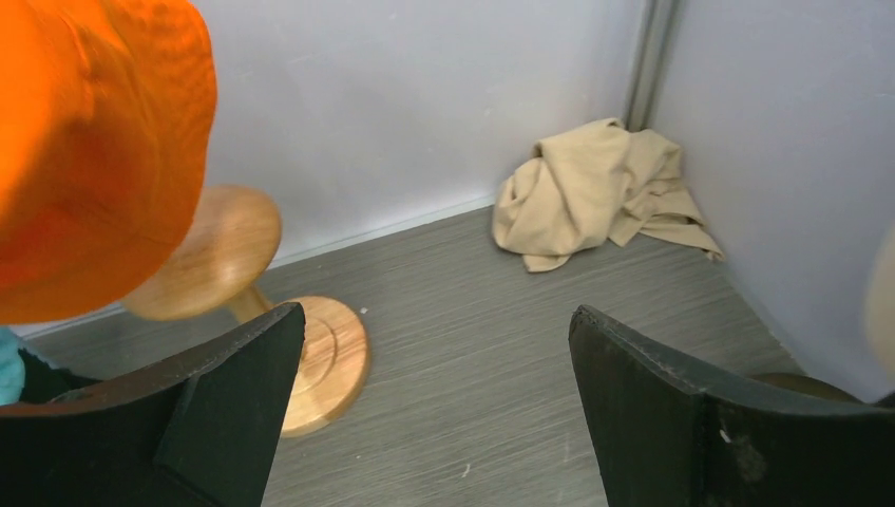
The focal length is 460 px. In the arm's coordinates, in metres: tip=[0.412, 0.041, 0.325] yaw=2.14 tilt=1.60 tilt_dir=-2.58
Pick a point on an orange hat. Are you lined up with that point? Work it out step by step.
Orange hat: at (94, 147)
Spot straight below the gripper: below the picture
Offset right in the picture: about -0.124 m
Offset up in the picture: about 0.060 m
Picture right, in the arm's axes = (cos(yaw), sin(yaw)) = (cos(2.14), sin(2.14)) = (-0.539, 0.842)
Picture up, in the arm's axes = (-sin(yaw), cos(yaw)) = (-0.842, -0.539)
Move = offset right * picture right + offset up * picture up = -0.124 * (-0.539, 0.842) + 0.060 * (-0.842, -0.539) = (0.016, -0.137) m
Goal = tip + move = (0.412, 0.041) + (0.016, -0.137) = (0.428, -0.096) m
Distance to move = sqrt(0.016^2 + (-0.137)^2) = 0.138 m
Lined up (within 0.02 m)? 0.138 >= 0.02, so no
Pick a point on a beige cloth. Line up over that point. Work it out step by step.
Beige cloth: at (603, 195)
Spot straight below the gripper: below the picture
Offset right in the picture: about 0.148 m
Offset up in the picture: about 0.296 m
Picture right, in the arm's axes = (cos(yaw), sin(yaw)) = (cos(2.14), sin(2.14)) = (-0.539, 0.842)
Picture up, in the arm's axes = (-sin(yaw), cos(yaw)) = (-0.842, -0.539)
Move = offset right * picture right + offset up * picture up = 0.148 * (-0.539, 0.842) + 0.296 * (-0.842, -0.539) = (-0.329, -0.035) m
Goal = tip + move = (0.412, 0.041) + (-0.329, -0.035) = (0.083, 0.006) m
Distance to move = sqrt((-0.329)^2 + (-0.035)^2) = 0.331 m
Lined up to begin with (within 0.02 m)? 0.331 >= 0.02, so no
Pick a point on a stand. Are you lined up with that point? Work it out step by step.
Stand: at (317, 359)
Spot straight below the gripper: below the picture
Offset right in the picture: about -0.166 m
Offset up in the picture: about 0.147 m
Picture right, in the arm's axes = (cos(yaw), sin(yaw)) = (cos(2.14), sin(2.14)) = (-0.539, 0.842)
Picture up, in the arm's axes = (-sin(yaw), cos(yaw)) = (-0.842, -0.539)
Move = offset right * picture right + offset up * picture up = -0.166 * (-0.539, 0.842) + 0.147 * (-0.842, -0.539) = (-0.034, -0.219) m
Goal = tip + move = (0.412, 0.041) + (-0.034, -0.219) = (0.378, -0.178) m
Distance to move = sqrt((-0.034)^2 + (-0.219)^2) = 0.222 m
Lined up (within 0.02 m)? 0.222 >= 0.02, so no
